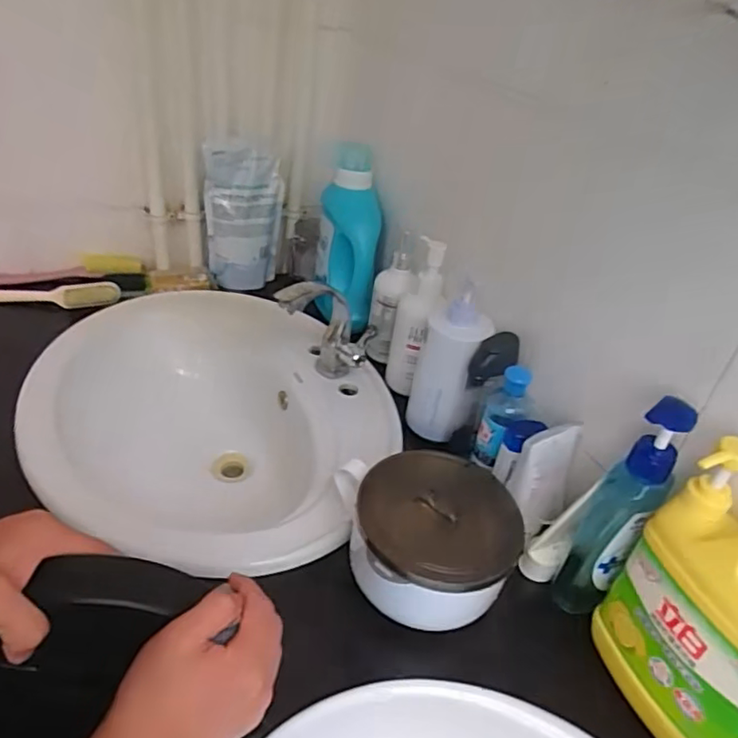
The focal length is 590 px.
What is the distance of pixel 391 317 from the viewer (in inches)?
33.53

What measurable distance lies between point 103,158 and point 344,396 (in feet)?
2.062

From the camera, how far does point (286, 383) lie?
84.3cm

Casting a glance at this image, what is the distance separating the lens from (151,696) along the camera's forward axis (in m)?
0.326

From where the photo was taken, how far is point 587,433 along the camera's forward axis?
0.608 metres

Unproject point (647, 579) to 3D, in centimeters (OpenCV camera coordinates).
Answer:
(22.6, 17.1, 47.8)

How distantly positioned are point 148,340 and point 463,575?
59.6 centimetres

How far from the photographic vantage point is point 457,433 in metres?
0.748

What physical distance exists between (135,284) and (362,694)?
0.746 metres

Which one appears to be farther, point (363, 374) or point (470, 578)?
point (363, 374)

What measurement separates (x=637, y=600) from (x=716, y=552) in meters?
0.094

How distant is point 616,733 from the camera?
0.476 meters

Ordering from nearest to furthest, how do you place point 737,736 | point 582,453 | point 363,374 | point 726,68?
point 737,736 < point 726,68 < point 582,453 < point 363,374

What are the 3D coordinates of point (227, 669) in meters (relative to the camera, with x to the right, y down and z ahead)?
(-0.083, 0.176, 0.346)

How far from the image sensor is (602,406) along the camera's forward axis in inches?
23.15

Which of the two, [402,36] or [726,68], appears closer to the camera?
[726,68]

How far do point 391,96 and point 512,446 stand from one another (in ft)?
1.716

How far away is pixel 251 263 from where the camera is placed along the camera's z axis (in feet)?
3.314

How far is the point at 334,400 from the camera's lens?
81.7 centimetres

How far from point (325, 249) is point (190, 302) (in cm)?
23.3

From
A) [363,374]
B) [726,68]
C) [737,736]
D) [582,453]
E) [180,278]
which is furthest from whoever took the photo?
[180,278]

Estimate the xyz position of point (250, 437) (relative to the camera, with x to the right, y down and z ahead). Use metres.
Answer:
(-0.174, 0.100, 0.866)

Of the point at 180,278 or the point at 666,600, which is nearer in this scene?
the point at 666,600
